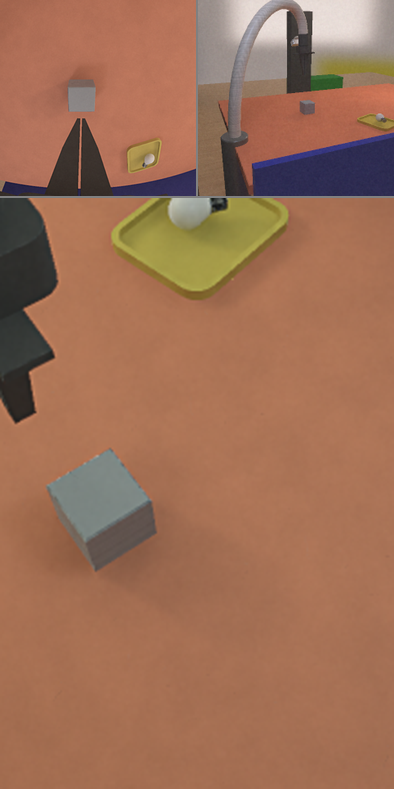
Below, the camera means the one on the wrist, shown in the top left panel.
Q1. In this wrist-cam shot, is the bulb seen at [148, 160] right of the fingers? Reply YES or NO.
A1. YES

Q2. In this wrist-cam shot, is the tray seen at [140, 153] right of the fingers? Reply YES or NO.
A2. YES

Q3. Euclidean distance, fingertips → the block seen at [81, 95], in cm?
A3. 12.1 cm

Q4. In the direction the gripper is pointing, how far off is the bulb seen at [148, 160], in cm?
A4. 15.1 cm

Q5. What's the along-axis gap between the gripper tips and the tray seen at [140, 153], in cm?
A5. 17.8 cm

